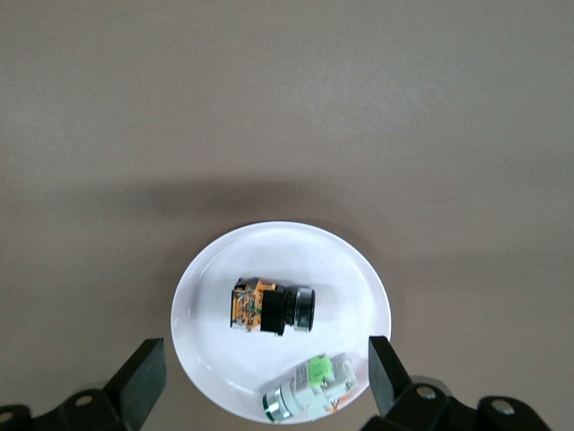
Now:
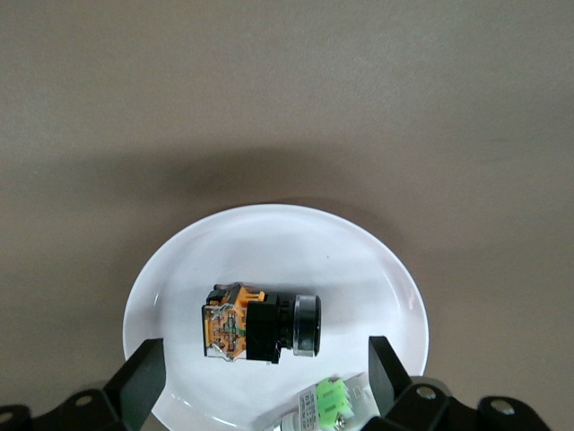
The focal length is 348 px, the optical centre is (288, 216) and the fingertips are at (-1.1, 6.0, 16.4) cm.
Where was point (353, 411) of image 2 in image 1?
[335, 377]
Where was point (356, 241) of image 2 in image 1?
[343, 252]
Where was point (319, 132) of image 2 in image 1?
[318, 173]
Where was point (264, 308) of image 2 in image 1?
[275, 295]
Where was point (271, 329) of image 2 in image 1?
[279, 310]
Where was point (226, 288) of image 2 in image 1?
[247, 280]
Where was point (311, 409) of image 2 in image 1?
[304, 376]
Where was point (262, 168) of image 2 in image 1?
[277, 196]
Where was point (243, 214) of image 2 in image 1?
[263, 227]
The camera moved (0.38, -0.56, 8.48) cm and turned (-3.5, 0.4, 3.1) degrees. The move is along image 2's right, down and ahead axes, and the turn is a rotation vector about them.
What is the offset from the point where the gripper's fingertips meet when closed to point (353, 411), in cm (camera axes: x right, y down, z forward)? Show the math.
In image 1: (335, 377)
Lens distortion: small
Without the rotation = (335, 377) rotated by (3.5, -0.4, -3.1) degrees = (339, 349)
Shift in y = 349 - 411 = -62 px
Pixels from centre = 349 - 216 = 133 px
Depth = (focal length * move down - pixels from centre * move ahead) / shift = (348 * (-0.56) - 133 * 8.48) / (-62) = (-194.88 - 1127.84) / (-62) = -1322.72 / (-62) = 21.3 cm
Right of the camera = (x - centre x) * depth / focal length = (353 - 288) * 21.3 / 348 = 4.0 cm
Down from the camera = (y - centre y) * depth / focal length = (411 - 216) * 21.3 / 348 = 11.9 cm
From the fingertips = (right, down, depth) - fingertips = (4.0, 11.9, 21.3) - (-1.1, 6.0, 16.4) = (5.1, 5.9, 4.9) cm
Would the fingertips close on that exact spot? no
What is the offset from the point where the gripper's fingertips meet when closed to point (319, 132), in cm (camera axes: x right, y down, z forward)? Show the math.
In image 1: (318, 173)
Lens distortion: small
Without the rotation = (318, 173) rotated by (3.5, -0.4, -3.1) degrees = (313, 150)
Shift in y = 150 - 132 = 18 px
Pixels from centre = 150 - 216 = -66 px
Depth = (focal length * move down - pixels from centre * move ahead) / shift = (348 * (-0.56) - (-66) * 8.48) / 18 = (-194.88 - (-559.68)) / 18 = 364.8 / 18 = 20.3 cm
Right of the camera = (x - centre x) * depth / focal length = (319 - 288) * 20.3 / 348 = 1.8 cm
Down from the camera = (y - centre y) * depth / focal length = (132 - 216) * 20.3 / 348 = -4.9 cm
From the fingertips = (right, down, depth) - fingertips = (1.8, -4.9, 20.3) - (-1.1, 6.0, 16.4) = (2.9, -10.9, 3.9) cm
Would the fingertips close on that exact spot? no
